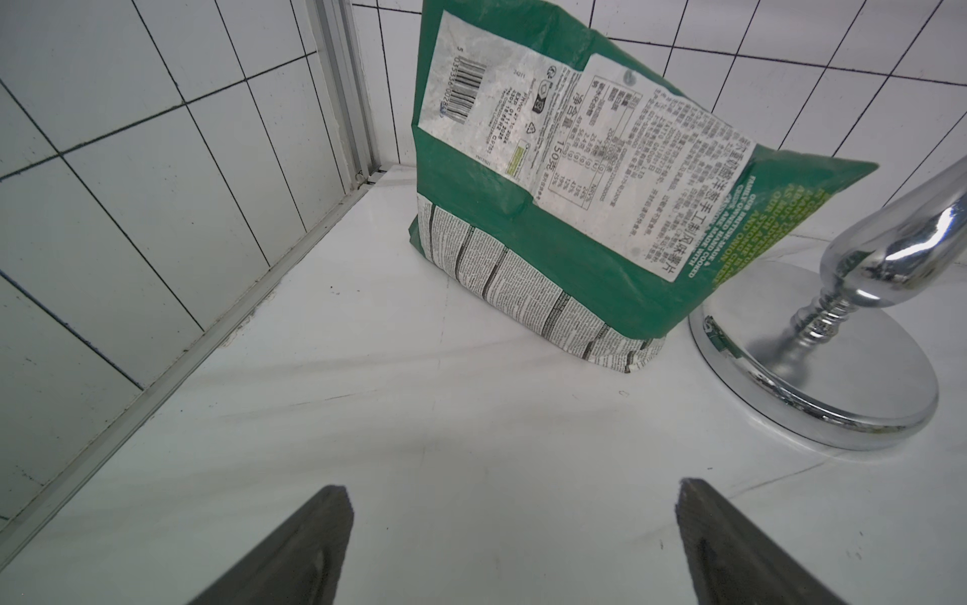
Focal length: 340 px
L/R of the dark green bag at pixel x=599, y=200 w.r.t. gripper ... right
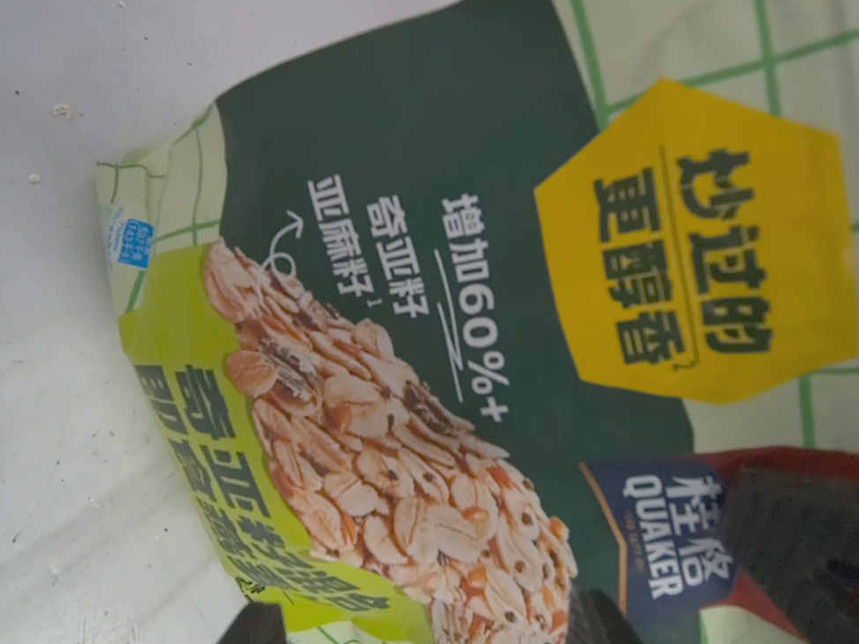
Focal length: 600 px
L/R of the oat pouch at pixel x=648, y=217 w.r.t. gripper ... right
